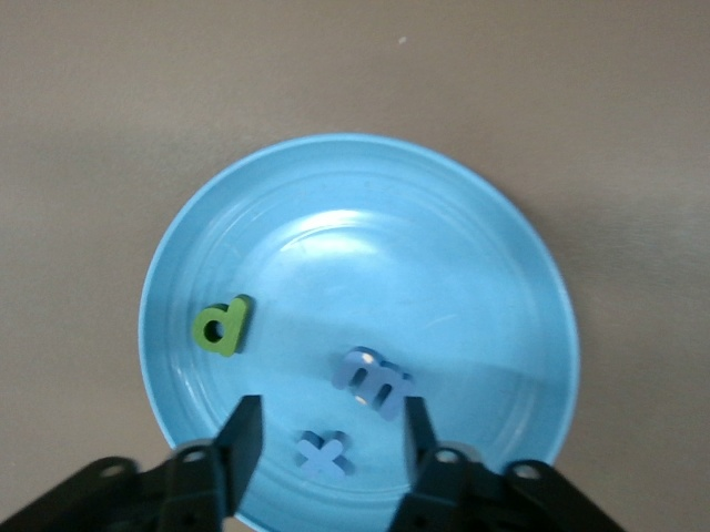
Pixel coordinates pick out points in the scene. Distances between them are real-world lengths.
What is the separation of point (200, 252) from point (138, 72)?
0.10 m

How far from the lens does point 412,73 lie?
193mm

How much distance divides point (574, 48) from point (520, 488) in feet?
0.57

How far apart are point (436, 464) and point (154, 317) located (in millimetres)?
156

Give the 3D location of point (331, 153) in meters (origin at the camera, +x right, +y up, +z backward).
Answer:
(-0.012, 0.050, -0.185)

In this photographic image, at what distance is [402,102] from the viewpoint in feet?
0.64

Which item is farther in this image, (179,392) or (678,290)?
(179,392)

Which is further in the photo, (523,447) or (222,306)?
(222,306)

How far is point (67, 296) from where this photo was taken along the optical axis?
0.796ft

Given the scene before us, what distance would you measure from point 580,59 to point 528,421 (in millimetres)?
158

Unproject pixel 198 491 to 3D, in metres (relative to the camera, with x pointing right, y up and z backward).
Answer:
(-0.035, -0.048, -0.094)

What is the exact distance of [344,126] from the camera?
0.20 meters

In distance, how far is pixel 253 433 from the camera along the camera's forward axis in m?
0.15

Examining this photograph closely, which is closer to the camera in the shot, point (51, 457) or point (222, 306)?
point (222, 306)

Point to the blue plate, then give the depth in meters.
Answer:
[489, 222], 0.178 meters

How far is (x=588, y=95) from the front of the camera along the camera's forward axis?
0.18m

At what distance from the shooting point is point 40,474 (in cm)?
26.6

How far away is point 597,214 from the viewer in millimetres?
189
